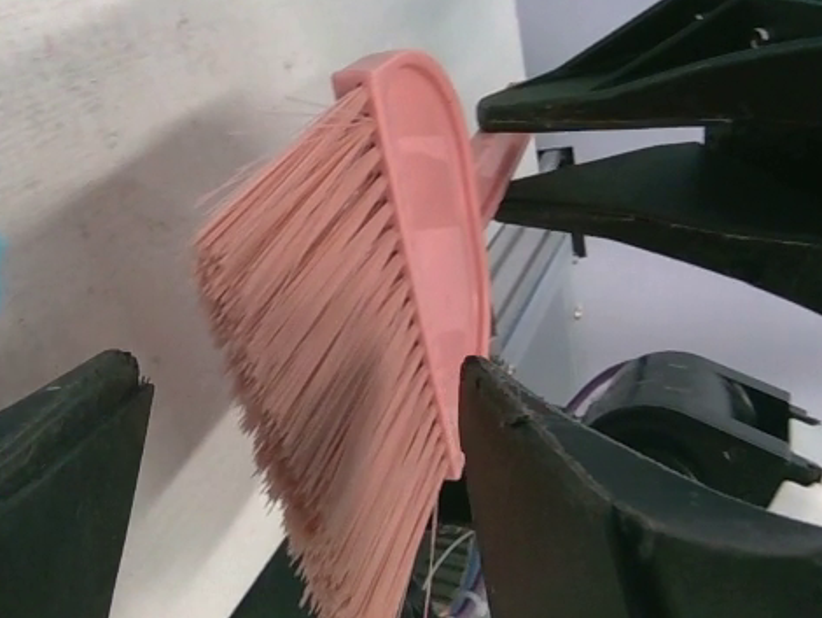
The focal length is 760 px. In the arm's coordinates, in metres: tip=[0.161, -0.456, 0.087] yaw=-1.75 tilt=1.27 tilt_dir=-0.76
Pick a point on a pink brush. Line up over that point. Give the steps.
Pink brush: pixel (345, 244)
Going straight down, the gripper lands at: (297, 366)
Gap right in the image ≈ 0.011 m
Gap up in the image ≈ 0.025 m
Image right, in the arm's axes = (cos(yaw), sin(yaw)) = (cos(-1.75), sin(-1.75)) = (-0.178, -0.984)
Image up, in the arm's axes = (-sin(yaw), cos(yaw)) = (0.984, -0.178)
Move = gap right × image right + gap up × image up = 0.011 × (-0.178, -0.984) + 0.025 × (0.984, -0.178) = (0.023, -0.015) m
New position = tip + move = (0.161, -0.456) + (0.023, -0.015) = (0.184, -0.471) m
Length of the move = √(0.023² + (-0.015)²) = 0.027 m
Already lined up (within 0.02 m)? 0.027 ≥ 0.02, so no
